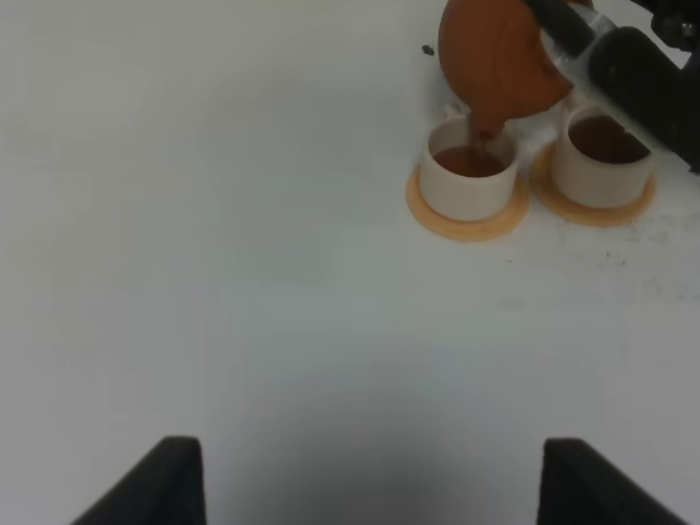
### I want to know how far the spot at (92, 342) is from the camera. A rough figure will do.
Looks like 40 centimeters.

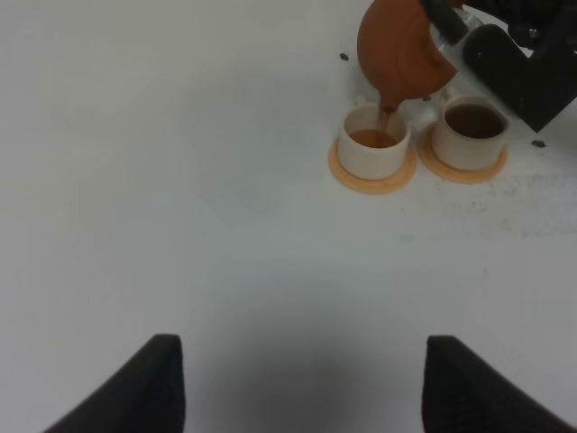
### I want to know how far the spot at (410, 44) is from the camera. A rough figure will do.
Looks like 35 centimeters.

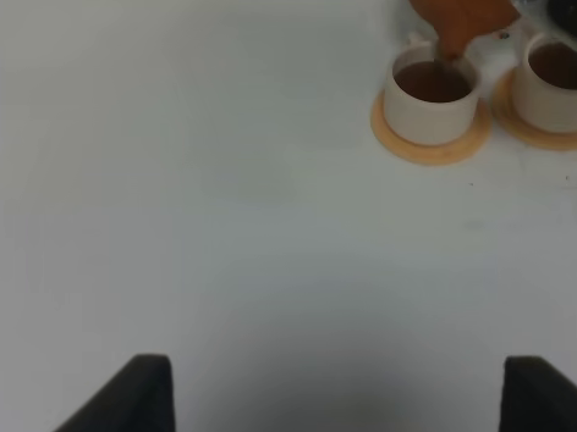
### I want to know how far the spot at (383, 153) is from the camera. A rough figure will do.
Looks like 44 centimeters.

